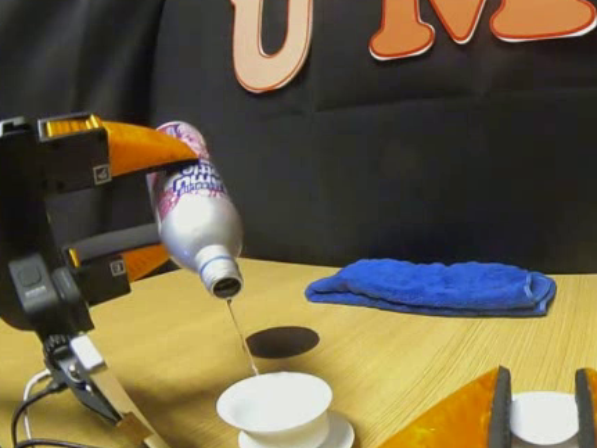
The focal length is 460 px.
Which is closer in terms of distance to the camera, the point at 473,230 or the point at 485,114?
the point at 485,114

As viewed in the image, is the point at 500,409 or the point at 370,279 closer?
the point at 500,409

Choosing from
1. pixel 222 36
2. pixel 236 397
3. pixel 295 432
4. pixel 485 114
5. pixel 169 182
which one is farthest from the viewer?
pixel 222 36

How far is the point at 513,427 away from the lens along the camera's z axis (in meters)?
0.108

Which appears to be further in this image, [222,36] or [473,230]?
[222,36]

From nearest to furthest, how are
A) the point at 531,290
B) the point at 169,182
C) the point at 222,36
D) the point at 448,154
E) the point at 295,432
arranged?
the point at 295,432 < the point at 169,182 < the point at 531,290 < the point at 448,154 < the point at 222,36

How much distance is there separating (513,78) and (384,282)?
1.237 feet

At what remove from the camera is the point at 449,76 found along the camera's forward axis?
0.593 metres

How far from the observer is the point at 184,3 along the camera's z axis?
3.754 feet

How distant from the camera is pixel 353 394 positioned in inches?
15.20

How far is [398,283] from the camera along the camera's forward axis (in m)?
0.616

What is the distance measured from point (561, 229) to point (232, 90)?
0.779 metres

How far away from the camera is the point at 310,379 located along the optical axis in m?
0.308

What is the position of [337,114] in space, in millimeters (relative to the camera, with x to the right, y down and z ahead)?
(62, -215, 768)

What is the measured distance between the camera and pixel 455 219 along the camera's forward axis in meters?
0.657

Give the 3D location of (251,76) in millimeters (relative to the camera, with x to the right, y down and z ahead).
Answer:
(-128, -344, 936)

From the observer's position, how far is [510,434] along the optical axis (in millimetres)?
106

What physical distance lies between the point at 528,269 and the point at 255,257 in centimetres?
62.5

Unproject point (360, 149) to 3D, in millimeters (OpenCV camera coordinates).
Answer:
(105, -143, 748)

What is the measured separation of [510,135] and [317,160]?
0.377 m

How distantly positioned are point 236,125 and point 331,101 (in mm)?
304

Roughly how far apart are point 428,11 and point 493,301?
1.627ft

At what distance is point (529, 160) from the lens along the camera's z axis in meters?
0.539
